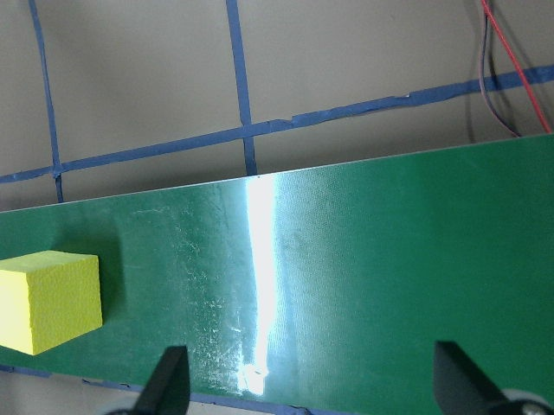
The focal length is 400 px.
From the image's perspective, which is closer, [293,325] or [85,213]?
[293,325]

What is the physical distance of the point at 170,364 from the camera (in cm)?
13.0

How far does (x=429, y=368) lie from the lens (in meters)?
0.220

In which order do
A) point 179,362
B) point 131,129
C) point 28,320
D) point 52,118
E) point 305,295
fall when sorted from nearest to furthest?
point 179,362
point 305,295
point 28,320
point 131,129
point 52,118

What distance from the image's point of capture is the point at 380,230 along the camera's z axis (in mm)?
228

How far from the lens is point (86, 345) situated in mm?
337

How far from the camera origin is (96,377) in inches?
13.22

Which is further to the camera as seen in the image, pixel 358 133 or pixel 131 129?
pixel 131 129

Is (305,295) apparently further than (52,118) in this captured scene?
No

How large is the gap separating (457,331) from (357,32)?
0.214 m

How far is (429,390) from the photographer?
0.721 feet

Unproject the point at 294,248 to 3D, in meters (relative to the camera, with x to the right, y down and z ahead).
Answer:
(0.009, 0.026, 0.252)

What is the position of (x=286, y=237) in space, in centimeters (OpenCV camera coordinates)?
(0.4, 1.9, 25.4)

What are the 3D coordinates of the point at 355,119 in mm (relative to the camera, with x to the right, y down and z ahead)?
(56, -65, 300)

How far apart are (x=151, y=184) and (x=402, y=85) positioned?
0.246 meters

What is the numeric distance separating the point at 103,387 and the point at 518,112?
1.545 feet

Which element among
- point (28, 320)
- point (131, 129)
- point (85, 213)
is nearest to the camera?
point (28, 320)

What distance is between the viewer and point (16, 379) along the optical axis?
0.510 metres

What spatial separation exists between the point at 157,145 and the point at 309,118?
0.156 metres

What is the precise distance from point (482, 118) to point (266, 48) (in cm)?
17.3

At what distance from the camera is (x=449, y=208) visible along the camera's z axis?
0.696 ft

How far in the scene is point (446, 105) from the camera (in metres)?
0.272

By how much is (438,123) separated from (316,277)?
137 mm
